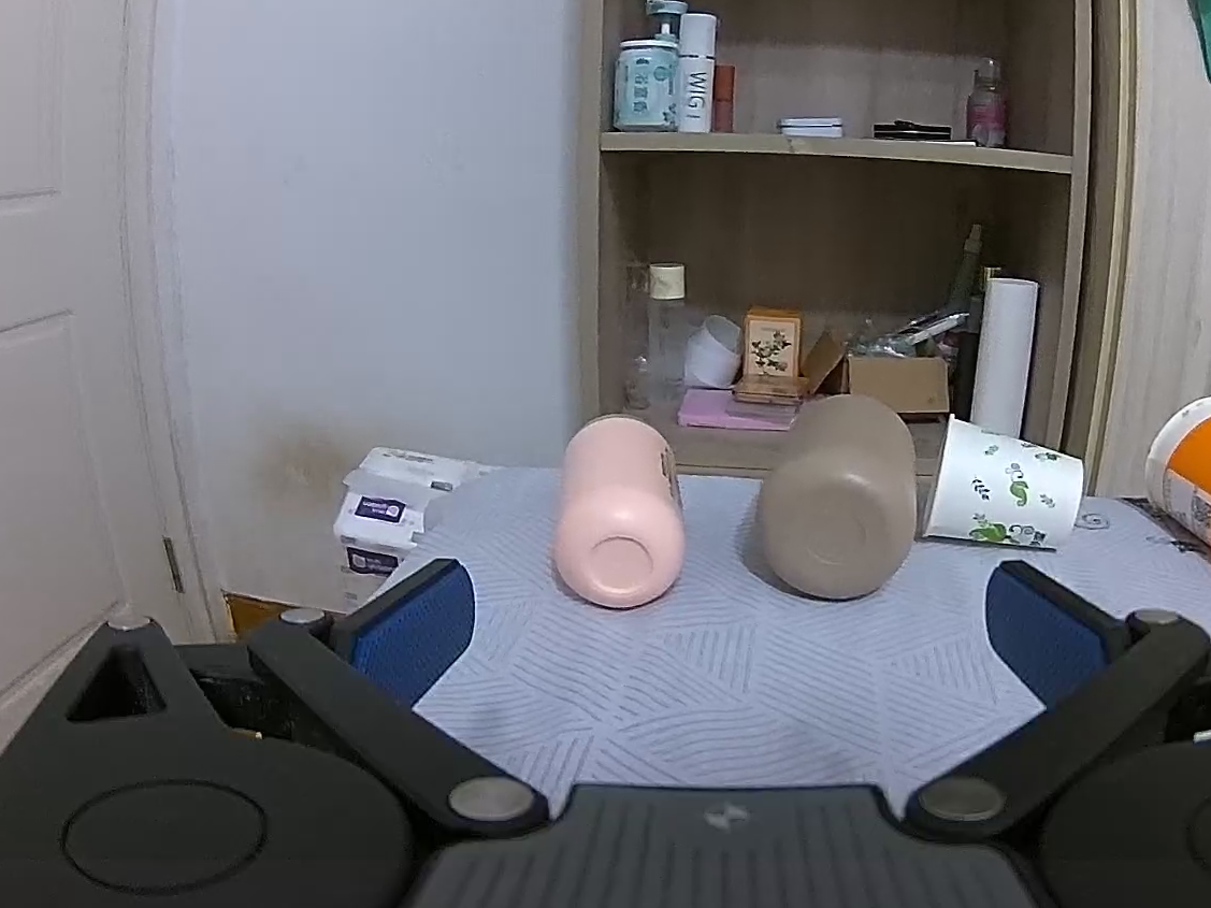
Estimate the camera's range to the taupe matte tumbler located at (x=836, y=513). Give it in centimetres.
35.4 centimetres
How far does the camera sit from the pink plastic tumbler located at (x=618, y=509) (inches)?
13.5 inches
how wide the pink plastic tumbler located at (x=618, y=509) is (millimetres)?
56 millimetres
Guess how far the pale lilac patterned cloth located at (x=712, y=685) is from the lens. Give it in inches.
12.0 inches
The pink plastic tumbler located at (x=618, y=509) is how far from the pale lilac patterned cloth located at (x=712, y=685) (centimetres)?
8.7 centimetres
